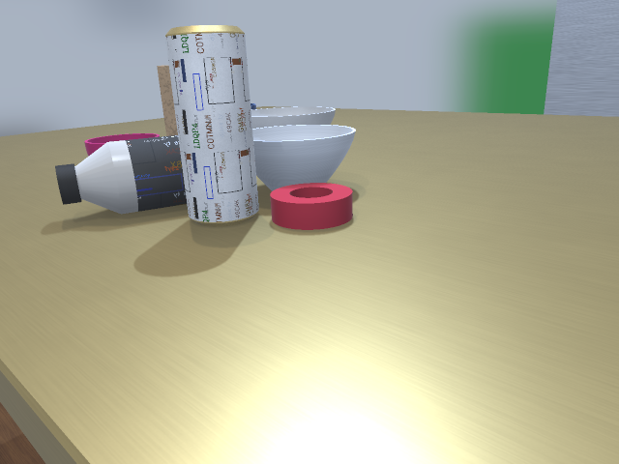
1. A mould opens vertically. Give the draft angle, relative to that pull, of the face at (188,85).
0°
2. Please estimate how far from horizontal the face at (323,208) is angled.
89°
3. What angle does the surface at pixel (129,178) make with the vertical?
8°
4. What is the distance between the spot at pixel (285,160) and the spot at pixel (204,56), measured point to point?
11 centimeters
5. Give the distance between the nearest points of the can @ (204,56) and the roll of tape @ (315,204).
1 centimeter
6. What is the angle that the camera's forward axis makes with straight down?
71°
